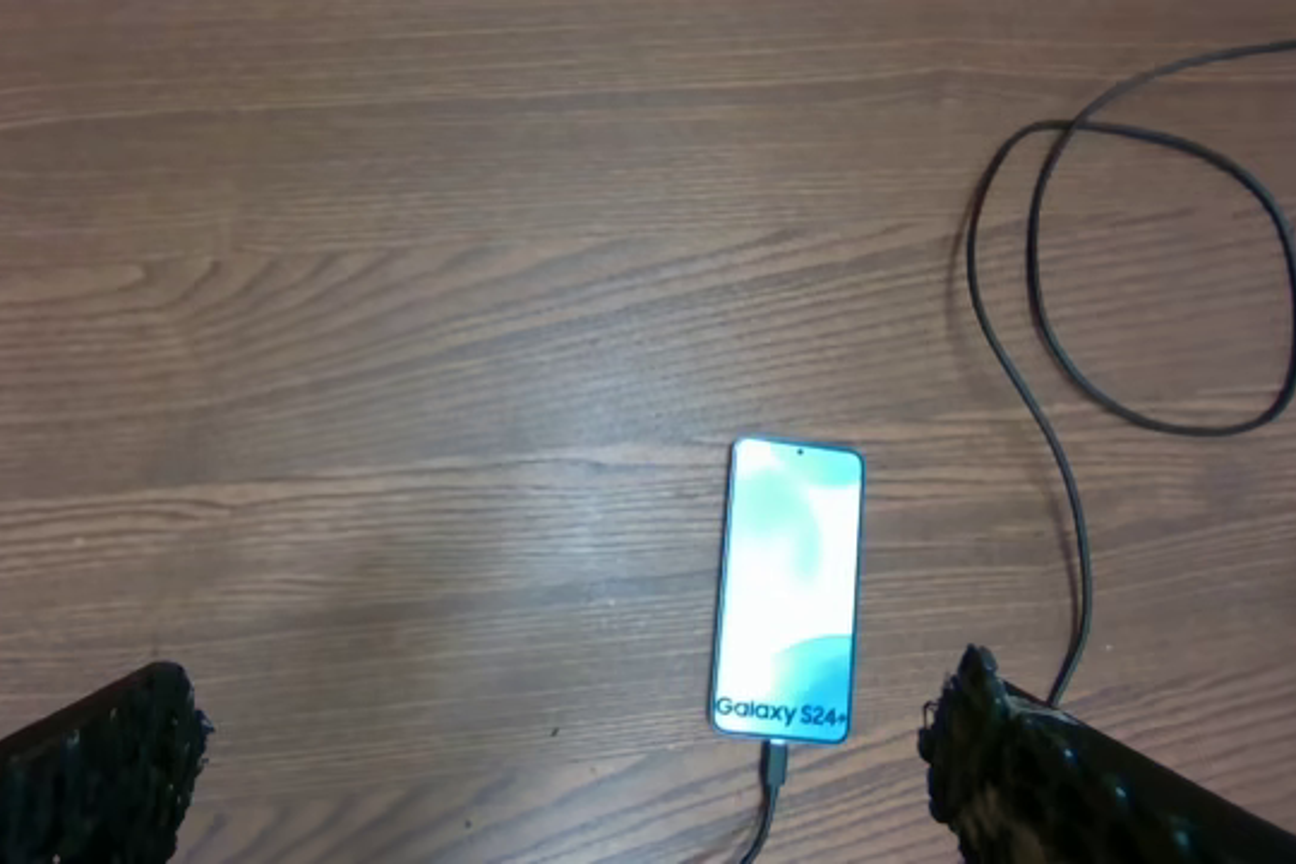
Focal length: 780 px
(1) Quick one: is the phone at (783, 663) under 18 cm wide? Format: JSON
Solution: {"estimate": true}
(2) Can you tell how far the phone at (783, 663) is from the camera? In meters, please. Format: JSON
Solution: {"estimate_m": 0.413}
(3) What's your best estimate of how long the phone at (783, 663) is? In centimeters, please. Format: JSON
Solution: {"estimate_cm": 15.6}
